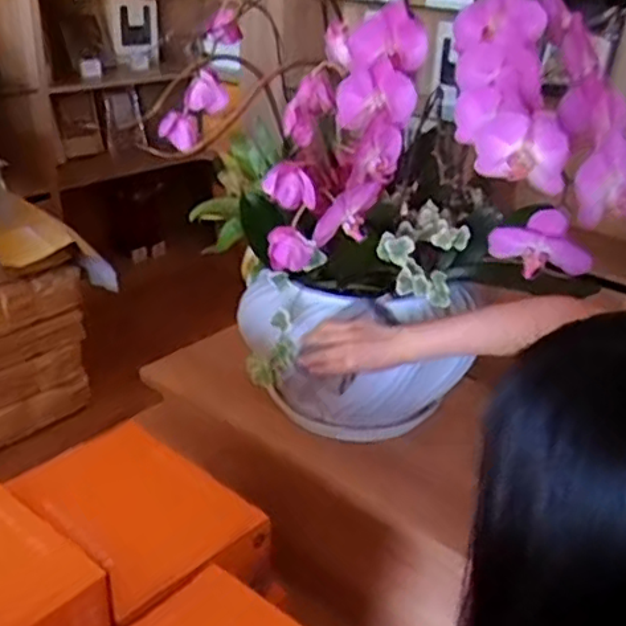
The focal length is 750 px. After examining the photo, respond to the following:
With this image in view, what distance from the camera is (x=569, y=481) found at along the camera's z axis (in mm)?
396

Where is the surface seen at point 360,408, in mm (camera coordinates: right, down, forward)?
(72, 143, 1121)

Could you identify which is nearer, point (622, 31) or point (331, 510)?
point (331, 510)

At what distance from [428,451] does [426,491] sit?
91 millimetres

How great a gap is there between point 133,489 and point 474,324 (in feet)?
1.818

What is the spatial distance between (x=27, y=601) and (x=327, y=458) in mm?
485

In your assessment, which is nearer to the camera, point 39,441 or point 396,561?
point 396,561

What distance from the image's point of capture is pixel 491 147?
0.632 meters

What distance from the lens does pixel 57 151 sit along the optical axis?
2.585 m

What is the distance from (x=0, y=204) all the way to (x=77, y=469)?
3.216ft

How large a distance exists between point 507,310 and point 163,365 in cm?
57.1

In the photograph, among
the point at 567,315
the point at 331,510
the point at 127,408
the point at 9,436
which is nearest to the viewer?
the point at 567,315

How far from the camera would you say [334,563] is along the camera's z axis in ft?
3.813

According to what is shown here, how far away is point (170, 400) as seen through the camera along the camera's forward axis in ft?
4.145

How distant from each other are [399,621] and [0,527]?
1.983ft

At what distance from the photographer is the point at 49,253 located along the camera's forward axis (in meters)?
2.002

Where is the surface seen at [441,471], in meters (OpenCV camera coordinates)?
(0.187, 0.231, 1.083)

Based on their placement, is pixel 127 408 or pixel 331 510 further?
pixel 127 408

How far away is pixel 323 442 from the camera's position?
1.144 meters

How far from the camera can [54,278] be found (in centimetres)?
206.6

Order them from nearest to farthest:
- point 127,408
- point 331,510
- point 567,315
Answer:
point 567,315 → point 331,510 → point 127,408

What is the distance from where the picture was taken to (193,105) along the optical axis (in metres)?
0.963

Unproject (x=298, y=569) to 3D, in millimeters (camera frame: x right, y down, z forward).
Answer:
(-23, 418, 1220)
